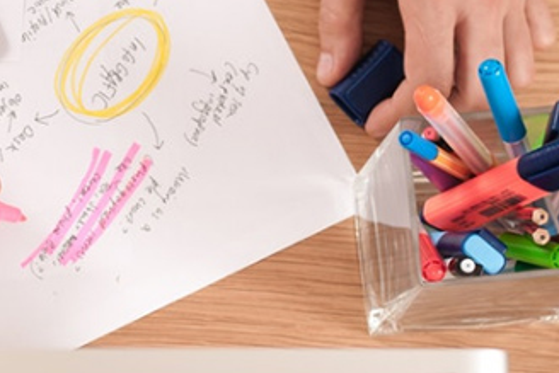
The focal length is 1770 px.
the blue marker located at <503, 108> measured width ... 1.2 cm
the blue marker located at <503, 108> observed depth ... 75.0 cm
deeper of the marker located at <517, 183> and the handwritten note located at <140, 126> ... The handwritten note
